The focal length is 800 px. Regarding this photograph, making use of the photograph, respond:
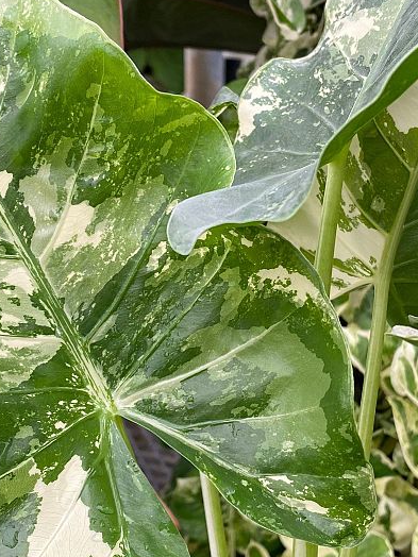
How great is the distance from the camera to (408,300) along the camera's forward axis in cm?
45

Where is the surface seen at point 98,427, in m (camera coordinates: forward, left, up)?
(0.35, 0.05, -0.07)

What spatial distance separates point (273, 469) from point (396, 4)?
215 millimetres

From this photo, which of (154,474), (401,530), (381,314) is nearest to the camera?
(381,314)

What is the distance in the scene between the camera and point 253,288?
323 millimetres

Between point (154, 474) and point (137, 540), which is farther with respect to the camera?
point (154, 474)

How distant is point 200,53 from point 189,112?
0.73 meters

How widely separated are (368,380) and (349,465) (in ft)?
0.37

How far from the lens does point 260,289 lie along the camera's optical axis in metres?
0.32

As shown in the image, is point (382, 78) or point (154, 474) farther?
point (154, 474)

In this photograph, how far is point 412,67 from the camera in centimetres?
25

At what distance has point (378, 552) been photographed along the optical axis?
57 cm

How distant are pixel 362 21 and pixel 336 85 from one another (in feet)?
0.11

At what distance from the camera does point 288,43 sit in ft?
2.25

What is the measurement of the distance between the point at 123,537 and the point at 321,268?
15cm

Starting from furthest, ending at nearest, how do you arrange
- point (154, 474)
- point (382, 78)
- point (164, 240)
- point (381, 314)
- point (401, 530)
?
point (154, 474) > point (401, 530) > point (381, 314) > point (164, 240) > point (382, 78)

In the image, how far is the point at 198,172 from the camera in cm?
32

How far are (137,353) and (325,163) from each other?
0.40ft

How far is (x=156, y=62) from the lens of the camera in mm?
1180

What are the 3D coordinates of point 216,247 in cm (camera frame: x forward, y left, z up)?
(33, 0, 1)

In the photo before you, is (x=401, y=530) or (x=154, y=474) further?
(x=154, y=474)

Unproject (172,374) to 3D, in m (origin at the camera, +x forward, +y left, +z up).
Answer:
(0.34, 0.02, -0.04)

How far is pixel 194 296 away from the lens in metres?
0.33
